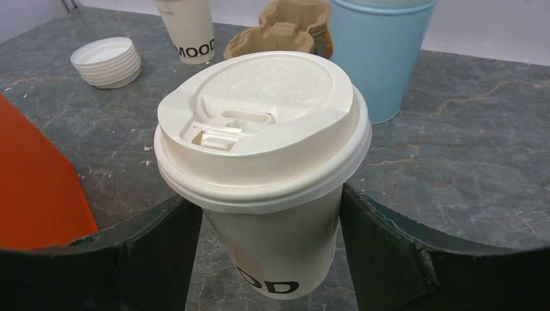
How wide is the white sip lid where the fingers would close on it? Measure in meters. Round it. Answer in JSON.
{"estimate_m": 0.08}
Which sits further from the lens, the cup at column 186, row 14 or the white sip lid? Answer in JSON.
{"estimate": "cup"}
